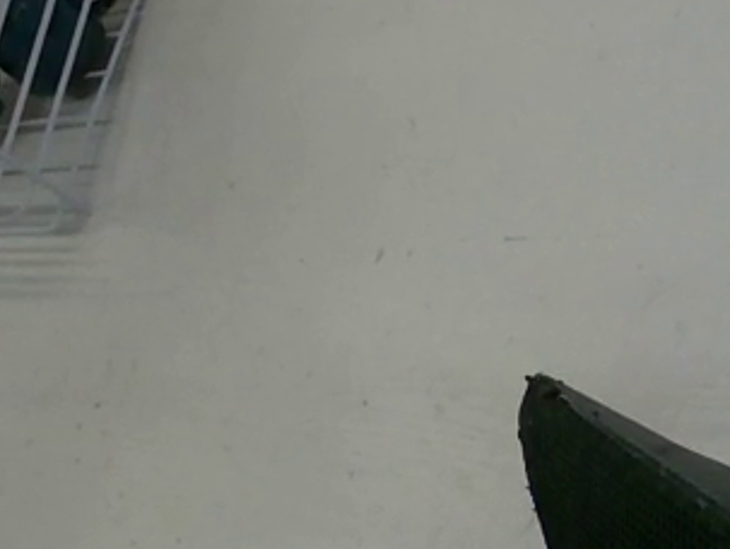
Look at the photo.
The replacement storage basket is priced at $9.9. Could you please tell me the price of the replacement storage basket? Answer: The replacement storage basket is priced at $9.9.
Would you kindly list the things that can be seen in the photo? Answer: There is part of a white wire rack or basket with something dark blue in or behind it, and a dark pointed object, possibly part of the gripper.
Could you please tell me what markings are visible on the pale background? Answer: It has small dark specks and a few short scuff marks scattered across it.
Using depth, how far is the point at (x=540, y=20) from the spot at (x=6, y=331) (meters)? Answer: 0.332 m
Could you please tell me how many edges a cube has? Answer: Twelve edges
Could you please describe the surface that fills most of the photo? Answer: It is a plain, pale grey or off-white surface.
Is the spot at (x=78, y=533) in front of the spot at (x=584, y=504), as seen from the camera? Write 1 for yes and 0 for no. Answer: 0
